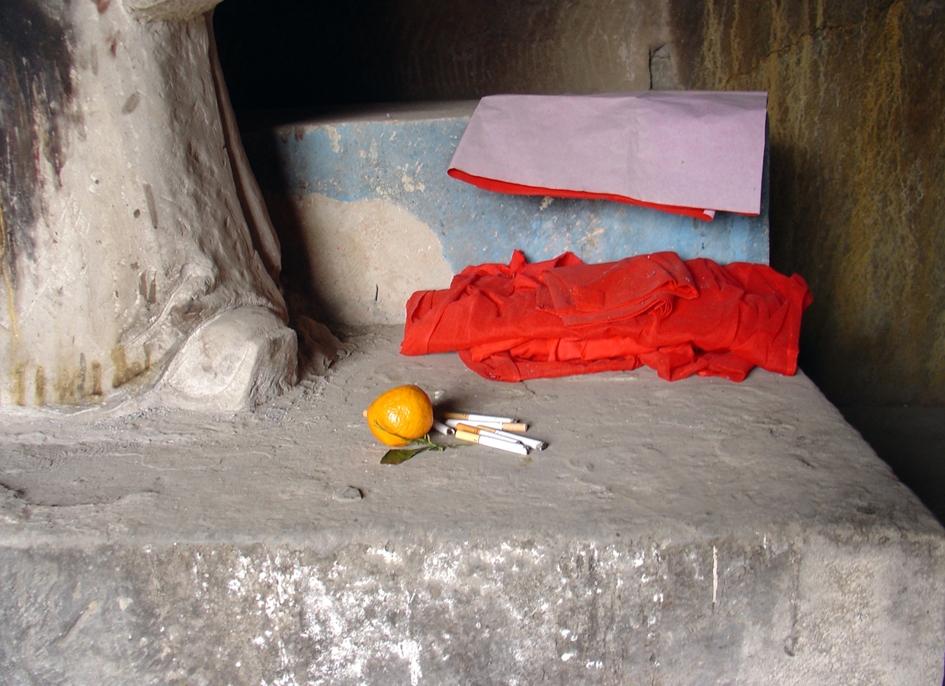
Which has more distance from the camera: the orange fruit at pixel (400, 415) or the crumpled red cloth at pixel (613, 318)? the crumpled red cloth
Let me know the depth of the pink paper sheet. Report lengths in mm. Roughly is fine. 954 mm
Out of pixel (106, 349) and the blue painted stone block, which one is the farther away? the blue painted stone block
what is distance between pixel (106, 349) and the orange fruit at pixel (400, 415)
Report lengths in mm. Roughly is fine. 272 mm
Estimate the distance between the camera and pixel (196, 213). Report lengths in mm. Roughly is fine. 883 mm
Camera-to-pixel (148, 509) range (mm)? Roughly is fine. 731 mm
